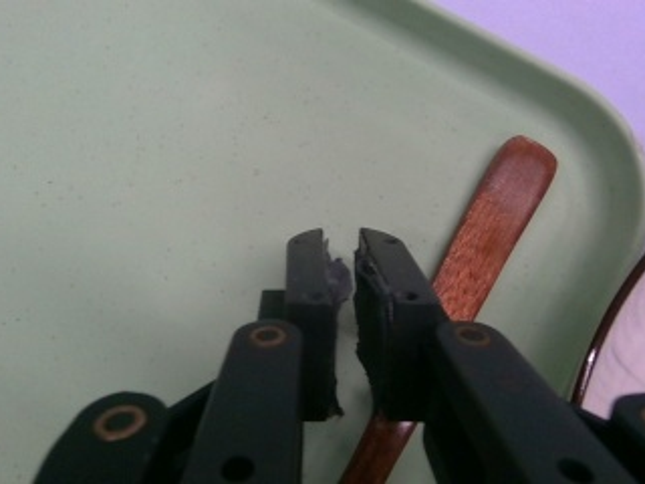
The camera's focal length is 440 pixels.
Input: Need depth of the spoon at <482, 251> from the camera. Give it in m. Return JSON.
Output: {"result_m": 0.116}
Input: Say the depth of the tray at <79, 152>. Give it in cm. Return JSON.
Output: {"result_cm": 12.6}
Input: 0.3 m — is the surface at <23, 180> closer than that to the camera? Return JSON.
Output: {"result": true}
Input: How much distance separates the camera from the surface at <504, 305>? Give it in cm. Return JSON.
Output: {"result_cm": 11.8}
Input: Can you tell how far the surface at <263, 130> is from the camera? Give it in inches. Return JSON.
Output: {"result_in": 5.1}
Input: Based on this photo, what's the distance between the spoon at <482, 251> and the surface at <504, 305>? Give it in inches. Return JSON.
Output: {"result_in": 0.6}
